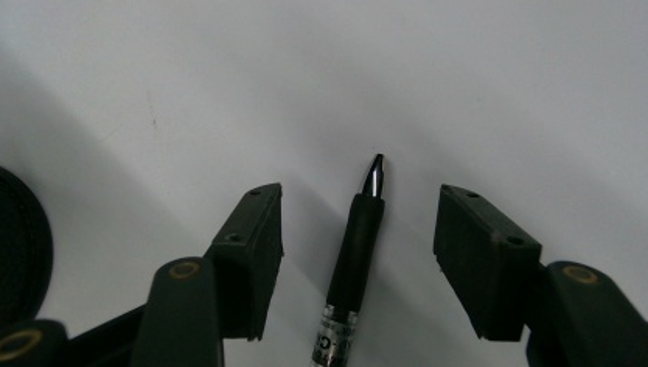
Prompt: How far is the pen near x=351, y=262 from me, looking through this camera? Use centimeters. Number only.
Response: 11.4

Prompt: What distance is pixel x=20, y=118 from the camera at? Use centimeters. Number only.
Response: 13.5

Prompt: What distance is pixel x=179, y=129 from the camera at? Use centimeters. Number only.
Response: 13.3

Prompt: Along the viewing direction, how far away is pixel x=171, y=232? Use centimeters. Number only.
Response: 12.6

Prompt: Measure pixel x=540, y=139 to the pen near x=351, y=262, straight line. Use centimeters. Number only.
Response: 8.9

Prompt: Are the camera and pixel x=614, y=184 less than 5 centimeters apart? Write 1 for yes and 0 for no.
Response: 0

